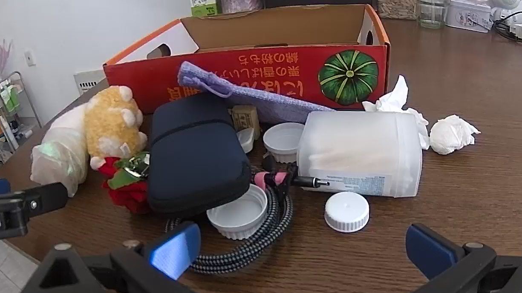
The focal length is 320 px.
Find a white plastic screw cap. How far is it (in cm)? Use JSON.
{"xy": [347, 211], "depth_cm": 20.4}
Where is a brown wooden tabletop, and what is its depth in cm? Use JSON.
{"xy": [495, 149], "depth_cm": 26.0}
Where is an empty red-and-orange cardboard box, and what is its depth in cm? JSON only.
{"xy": [260, 72], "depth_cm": 31.2}
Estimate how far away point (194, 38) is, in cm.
52.3
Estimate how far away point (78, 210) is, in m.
0.227
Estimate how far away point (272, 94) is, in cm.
24.0
